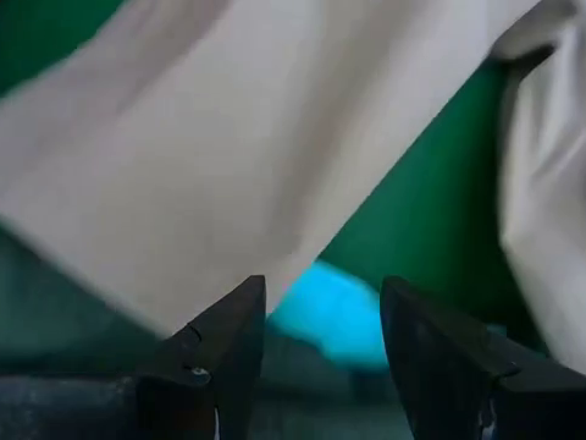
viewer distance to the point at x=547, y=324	0.19 m
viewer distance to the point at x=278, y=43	0.21 m
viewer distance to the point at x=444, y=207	0.24 m
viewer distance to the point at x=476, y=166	0.24 m
